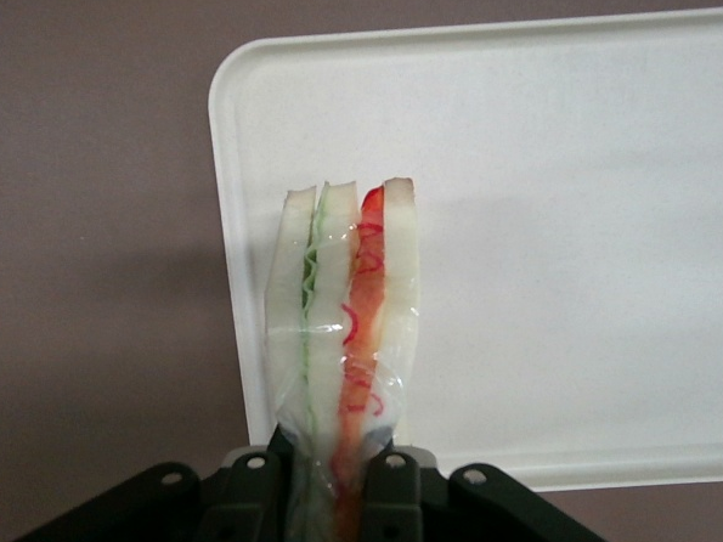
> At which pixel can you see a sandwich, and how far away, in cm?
x=345, y=329, 13.1 cm
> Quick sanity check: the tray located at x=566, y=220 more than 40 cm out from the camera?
no
